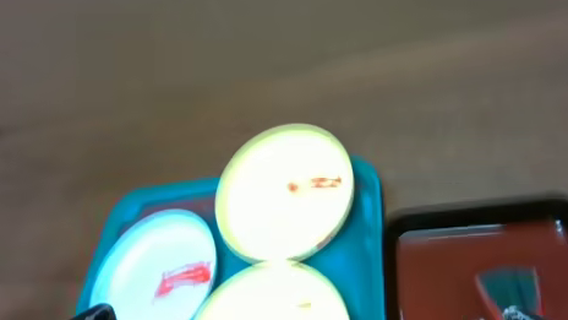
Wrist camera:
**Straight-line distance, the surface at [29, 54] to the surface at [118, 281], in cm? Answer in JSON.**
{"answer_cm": 49.4}

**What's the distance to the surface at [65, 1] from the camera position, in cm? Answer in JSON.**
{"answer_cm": 67.0}

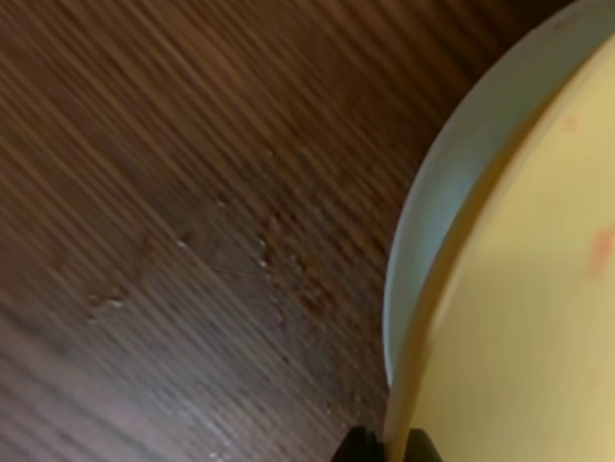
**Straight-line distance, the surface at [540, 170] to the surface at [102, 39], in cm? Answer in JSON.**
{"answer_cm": 12.6}

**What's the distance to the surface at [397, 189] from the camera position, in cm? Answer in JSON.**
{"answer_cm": 17.1}

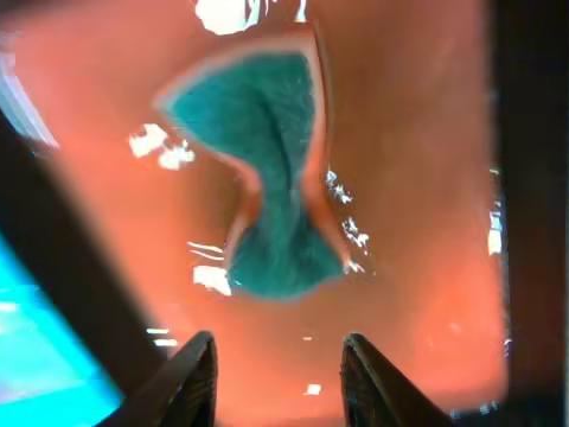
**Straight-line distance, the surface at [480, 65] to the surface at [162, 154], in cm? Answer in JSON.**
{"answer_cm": 13.0}

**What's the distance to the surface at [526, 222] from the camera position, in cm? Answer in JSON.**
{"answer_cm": 17.3}

